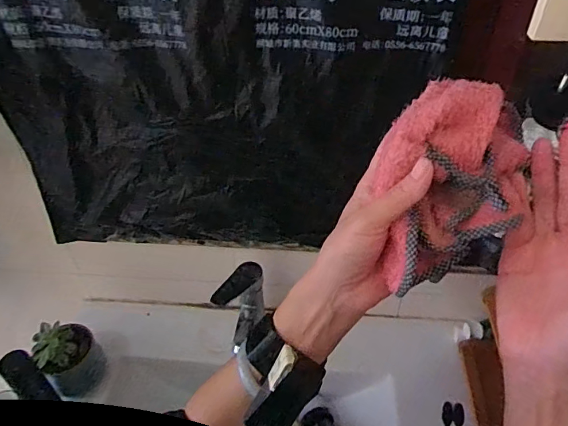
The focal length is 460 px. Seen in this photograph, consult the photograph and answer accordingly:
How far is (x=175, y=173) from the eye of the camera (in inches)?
25.56

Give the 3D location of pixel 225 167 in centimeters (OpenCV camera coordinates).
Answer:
(-8.2, -6.3, 64.2)

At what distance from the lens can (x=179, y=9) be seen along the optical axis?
1.633ft

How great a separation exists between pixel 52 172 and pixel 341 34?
0.445 metres

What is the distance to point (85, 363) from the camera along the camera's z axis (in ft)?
2.346

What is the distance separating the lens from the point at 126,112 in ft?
1.948

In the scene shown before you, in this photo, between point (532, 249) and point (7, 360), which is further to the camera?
point (7, 360)

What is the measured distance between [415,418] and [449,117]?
554 millimetres

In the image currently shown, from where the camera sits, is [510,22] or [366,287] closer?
[366,287]

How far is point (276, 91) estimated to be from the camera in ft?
1.848

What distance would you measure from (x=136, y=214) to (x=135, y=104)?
18.0 cm

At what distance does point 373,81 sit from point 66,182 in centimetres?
45.4

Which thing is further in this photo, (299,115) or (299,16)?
(299,115)

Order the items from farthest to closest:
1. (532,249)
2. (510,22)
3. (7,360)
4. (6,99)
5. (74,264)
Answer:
(74,264), (7,360), (6,99), (510,22), (532,249)

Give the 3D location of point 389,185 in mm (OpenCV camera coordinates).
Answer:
(74, -19, 320)

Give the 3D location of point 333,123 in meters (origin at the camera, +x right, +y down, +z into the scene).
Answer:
(0.063, -0.115, 0.583)

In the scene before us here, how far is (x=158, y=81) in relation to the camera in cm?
56.5

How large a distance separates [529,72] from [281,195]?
345 mm

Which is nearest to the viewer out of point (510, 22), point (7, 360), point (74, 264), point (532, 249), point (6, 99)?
point (532, 249)

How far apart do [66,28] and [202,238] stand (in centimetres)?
35.1

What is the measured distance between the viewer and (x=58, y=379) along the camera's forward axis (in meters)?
0.713

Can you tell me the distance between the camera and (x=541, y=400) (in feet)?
1.005

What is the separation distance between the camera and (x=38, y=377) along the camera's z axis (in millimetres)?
677
